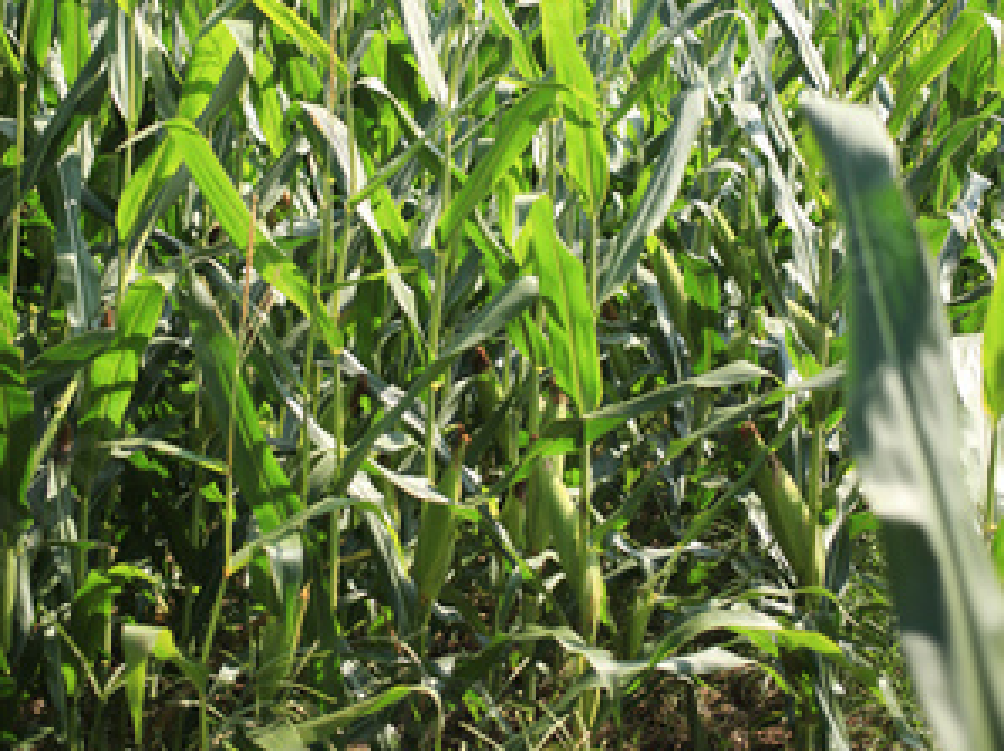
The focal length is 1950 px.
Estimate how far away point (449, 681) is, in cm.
343.9
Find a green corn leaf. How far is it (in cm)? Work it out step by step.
Position in the image: (240, 415)
Opposite edges: (193, 277), (291, 537)
Span in the image = √((291 − 193)² + (537 − 277)²) = 278 px
True span ≈ 47.0 cm
Depth = focal length × true span ÷ span in the image = 1950 × 47.0 ÷ 278 = 329.7 cm
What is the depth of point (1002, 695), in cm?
189.6
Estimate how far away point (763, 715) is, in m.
3.914
